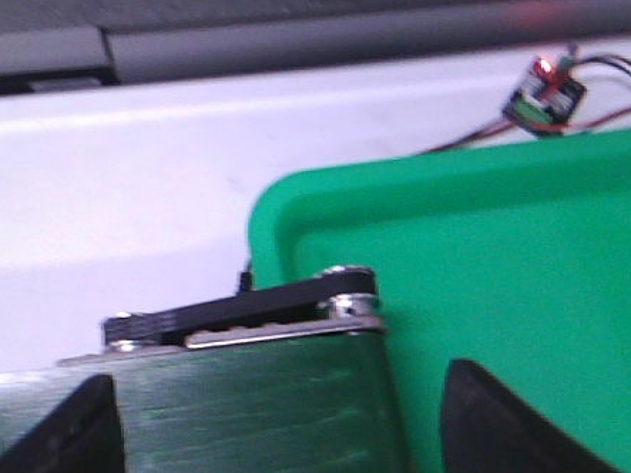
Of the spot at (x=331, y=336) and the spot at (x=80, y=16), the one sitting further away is the spot at (x=80, y=16).
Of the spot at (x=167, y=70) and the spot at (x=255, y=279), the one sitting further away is the spot at (x=167, y=70).
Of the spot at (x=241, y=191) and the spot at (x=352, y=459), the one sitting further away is the spot at (x=241, y=191).
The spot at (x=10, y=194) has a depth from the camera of 36.4 centimetres.
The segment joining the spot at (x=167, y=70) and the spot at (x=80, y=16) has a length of 7.8 centimetres.
